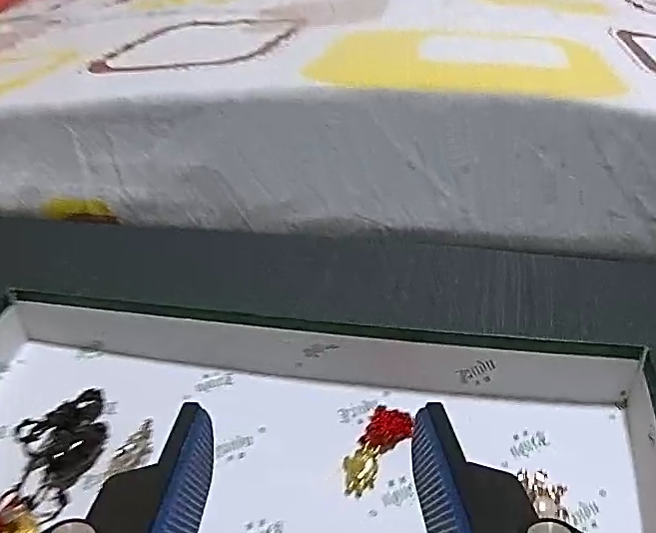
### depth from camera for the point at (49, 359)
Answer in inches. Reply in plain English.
12.4 inches or so.

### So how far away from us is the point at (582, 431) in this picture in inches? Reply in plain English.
The point at (582, 431) sits about 10.0 inches away.

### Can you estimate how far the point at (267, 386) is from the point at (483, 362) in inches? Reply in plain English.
4.1 inches or so.

